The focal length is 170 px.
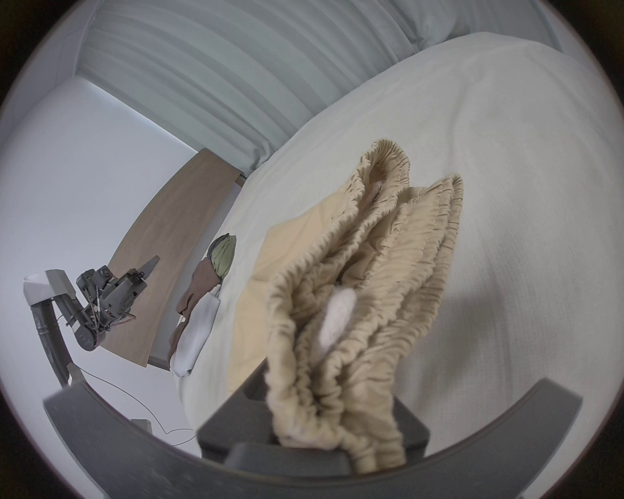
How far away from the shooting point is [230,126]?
97.7 cm

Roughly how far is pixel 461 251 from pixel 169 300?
1108 mm

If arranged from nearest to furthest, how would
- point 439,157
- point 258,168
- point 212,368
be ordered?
1. point 439,157
2. point 212,368
3. point 258,168

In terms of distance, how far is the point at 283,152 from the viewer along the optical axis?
33.55 inches

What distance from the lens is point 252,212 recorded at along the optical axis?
0.575m

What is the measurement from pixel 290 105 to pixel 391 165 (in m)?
1.151

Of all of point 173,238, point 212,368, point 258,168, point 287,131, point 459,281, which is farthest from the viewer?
point 258,168

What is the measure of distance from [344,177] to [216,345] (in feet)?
1.331

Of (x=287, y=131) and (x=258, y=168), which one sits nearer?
(x=287, y=131)

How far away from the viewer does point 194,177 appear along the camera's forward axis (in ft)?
3.307

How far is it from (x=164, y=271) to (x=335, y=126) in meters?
1.063

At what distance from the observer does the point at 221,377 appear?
230mm

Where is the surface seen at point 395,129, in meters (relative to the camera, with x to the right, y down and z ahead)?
(0.138, -0.199, 0.222)

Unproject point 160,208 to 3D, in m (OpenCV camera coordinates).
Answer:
(-0.926, -0.257, 0.807)

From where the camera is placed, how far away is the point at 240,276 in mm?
370

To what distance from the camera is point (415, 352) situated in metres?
0.089

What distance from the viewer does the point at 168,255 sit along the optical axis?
0.784m

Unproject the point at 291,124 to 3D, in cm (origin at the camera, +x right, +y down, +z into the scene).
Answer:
(-13.0, -83.6, 96.1)

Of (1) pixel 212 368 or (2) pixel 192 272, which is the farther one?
(2) pixel 192 272

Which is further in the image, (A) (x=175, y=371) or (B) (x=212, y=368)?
(A) (x=175, y=371)

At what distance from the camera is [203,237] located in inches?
38.50

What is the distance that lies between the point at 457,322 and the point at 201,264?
2.323ft

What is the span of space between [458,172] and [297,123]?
1.162m
